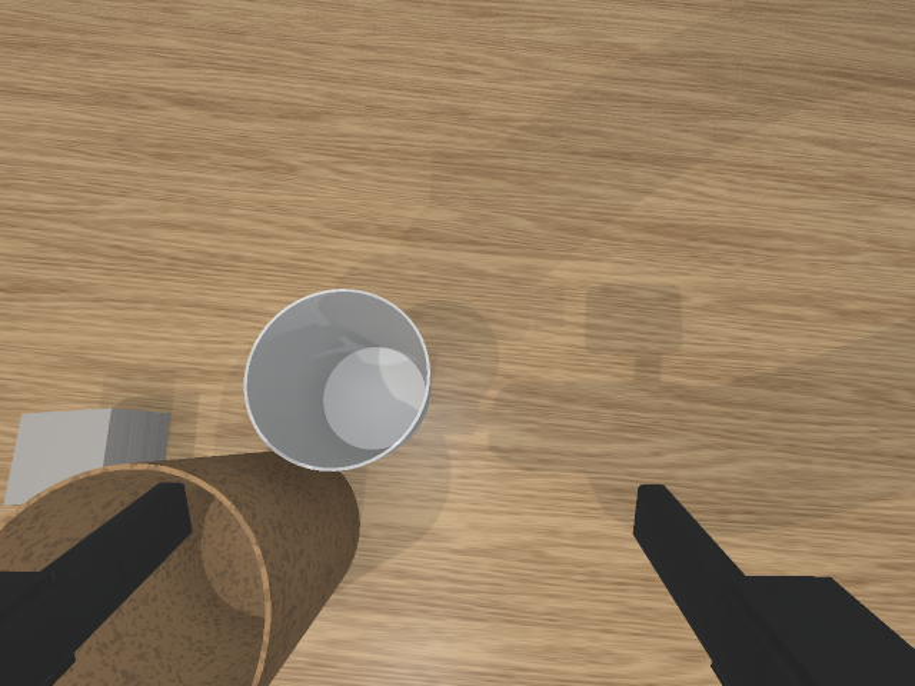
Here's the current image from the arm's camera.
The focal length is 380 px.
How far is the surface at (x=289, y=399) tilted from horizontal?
88 degrees
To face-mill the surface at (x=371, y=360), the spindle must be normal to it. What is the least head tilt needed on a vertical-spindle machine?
0 degrees
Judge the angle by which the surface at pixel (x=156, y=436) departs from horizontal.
90 degrees
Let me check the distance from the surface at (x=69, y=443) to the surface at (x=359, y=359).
14.5 centimeters
